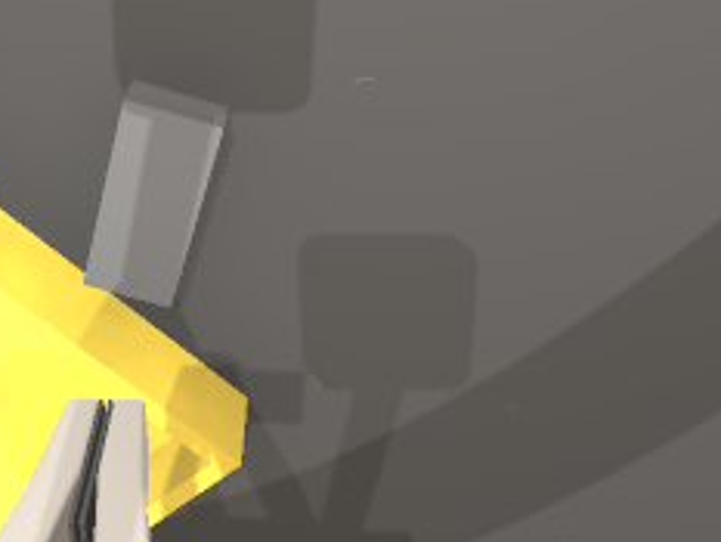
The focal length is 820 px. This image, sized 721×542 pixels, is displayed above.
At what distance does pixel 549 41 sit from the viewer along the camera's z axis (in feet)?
0.720

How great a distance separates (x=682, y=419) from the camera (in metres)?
0.301

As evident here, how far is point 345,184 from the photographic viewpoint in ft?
0.791

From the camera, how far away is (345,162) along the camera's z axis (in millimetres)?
237

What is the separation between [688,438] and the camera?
1.005 ft

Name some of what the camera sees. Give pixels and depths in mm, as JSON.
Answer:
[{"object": "block", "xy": [153, 193], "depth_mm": 223}]
